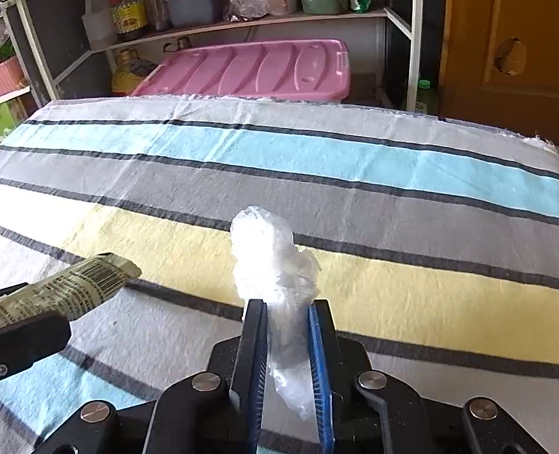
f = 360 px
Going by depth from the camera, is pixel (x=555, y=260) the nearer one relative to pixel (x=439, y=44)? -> Yes.
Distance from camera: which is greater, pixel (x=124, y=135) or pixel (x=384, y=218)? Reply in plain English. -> It would be pixel (x=124, y=135).
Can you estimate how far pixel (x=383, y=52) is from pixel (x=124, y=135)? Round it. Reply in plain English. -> It's about 108 centimeters.
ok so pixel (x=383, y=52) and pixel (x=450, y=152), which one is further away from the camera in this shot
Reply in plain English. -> The farther one is pixel (x=383, y=52).
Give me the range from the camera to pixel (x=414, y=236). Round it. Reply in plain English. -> Around 19 centimeters.
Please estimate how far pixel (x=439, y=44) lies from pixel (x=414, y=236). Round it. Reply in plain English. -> About 94 centimeters apart.
